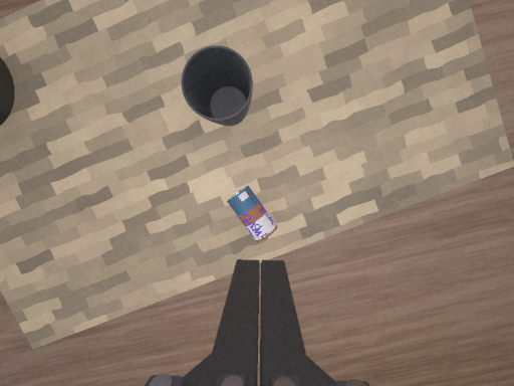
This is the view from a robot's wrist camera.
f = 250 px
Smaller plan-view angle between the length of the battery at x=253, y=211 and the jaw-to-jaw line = 54 deg
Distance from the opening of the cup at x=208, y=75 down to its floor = 7.0 centimetres
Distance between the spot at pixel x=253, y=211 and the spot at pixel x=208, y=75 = 12.3 centimetres
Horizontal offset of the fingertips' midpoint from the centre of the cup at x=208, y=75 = 10.8 centimetres
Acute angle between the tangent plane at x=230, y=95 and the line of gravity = 90 deg
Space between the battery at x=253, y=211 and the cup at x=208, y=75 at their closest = 5.8 centimetres
